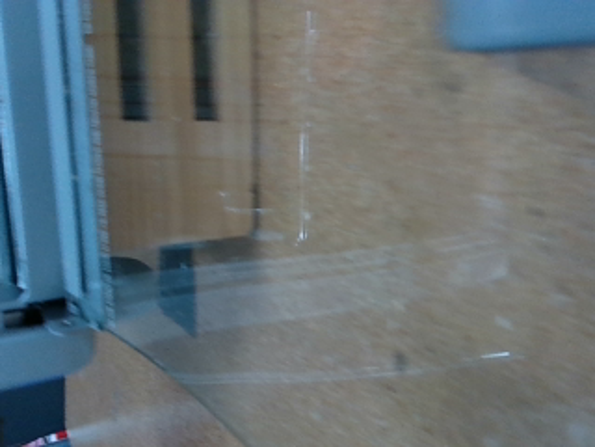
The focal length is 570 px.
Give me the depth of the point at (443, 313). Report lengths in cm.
about 14.4 cm
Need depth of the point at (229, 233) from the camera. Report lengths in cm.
about 21.6 cm
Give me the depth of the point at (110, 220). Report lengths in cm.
about 19.2 cm
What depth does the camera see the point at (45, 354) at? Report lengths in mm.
about 183 mm
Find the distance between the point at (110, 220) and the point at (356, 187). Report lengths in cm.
about 8.4 cm
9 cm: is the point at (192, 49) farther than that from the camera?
yes
